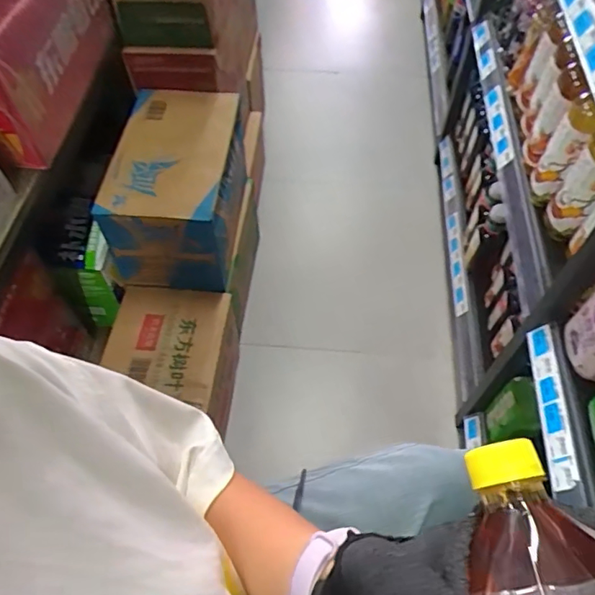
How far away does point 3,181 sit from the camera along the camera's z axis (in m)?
0.71

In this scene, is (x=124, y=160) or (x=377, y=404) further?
(x=377, y=404)

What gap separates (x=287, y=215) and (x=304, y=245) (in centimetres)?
11.8

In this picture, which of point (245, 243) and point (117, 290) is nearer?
point (117, 290)

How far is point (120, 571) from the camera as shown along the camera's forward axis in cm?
23.5

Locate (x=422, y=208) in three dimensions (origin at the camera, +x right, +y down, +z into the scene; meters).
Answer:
(0.384, -0.273, 1.542)

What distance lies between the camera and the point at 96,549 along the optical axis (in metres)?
0.23

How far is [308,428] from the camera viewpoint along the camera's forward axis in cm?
131.3

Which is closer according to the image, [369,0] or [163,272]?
[163,272]

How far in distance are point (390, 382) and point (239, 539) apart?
983 millimetres

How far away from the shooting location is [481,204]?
3.880 feet

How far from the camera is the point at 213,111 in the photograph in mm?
1031

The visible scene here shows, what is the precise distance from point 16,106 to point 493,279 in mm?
982

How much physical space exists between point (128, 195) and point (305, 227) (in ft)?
2.76

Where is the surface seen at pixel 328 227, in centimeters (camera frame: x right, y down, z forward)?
(10.2, -23.4, 167.1)

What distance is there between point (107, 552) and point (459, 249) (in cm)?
117.8

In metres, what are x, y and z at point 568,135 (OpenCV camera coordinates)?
(0.418, -0.249, 0.774)

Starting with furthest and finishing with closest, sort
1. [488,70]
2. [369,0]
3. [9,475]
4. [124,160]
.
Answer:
[369,0]
[488,70]
[124,160]
[9,475]

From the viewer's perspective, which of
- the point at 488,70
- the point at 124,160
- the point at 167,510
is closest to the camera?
the point at 167,510

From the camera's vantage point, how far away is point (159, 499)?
0.27 metres

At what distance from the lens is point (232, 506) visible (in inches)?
13.94

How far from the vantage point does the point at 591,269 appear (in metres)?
0.66

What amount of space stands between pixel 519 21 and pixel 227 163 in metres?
0.65
